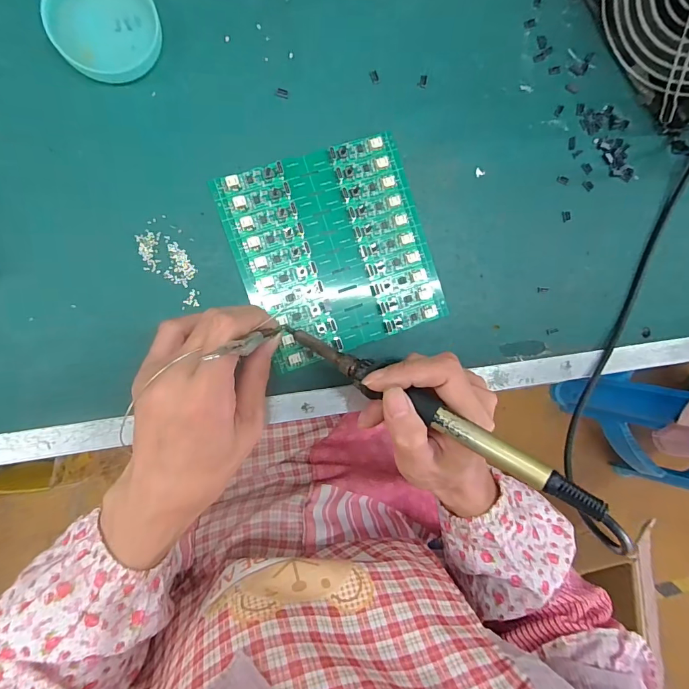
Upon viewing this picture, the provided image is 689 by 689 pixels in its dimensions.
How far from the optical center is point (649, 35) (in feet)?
0.971

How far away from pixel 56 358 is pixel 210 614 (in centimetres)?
19.0

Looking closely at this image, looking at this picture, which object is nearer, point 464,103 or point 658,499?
point 464,103

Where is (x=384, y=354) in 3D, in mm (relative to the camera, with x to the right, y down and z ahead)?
(29, 8, 303)

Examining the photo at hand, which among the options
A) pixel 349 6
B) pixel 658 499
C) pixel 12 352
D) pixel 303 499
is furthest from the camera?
pixel 658 499

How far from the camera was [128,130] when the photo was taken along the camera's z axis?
270 millimetres

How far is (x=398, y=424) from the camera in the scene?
8.88 inches

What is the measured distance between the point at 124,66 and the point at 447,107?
22.3cm

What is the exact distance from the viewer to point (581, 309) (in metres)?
0.331

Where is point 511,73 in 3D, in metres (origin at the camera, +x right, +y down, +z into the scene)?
(0.126, -0.206, 0.313)

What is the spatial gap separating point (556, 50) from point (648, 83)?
77 millimetres

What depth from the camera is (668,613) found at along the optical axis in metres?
1.385

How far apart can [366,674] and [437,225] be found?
0.284 m

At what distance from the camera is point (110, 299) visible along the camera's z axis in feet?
0.896

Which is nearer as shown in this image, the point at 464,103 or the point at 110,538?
the point at 110,538

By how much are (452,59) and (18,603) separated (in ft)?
1.464

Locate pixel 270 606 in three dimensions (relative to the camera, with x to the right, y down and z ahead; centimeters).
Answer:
(-4.4, 15.7, 24.7)

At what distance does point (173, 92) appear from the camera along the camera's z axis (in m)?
0.273

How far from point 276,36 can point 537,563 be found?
1.372 feet

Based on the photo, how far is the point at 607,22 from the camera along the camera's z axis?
1.025 ft

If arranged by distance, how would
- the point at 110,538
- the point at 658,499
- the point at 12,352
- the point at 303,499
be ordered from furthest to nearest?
the point at 658,499
the point at 303,499
the point at 12,352
the point at 110,538

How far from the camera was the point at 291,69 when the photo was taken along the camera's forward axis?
28.6 centimetres

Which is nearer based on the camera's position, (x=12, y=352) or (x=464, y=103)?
(x=12, y=352)
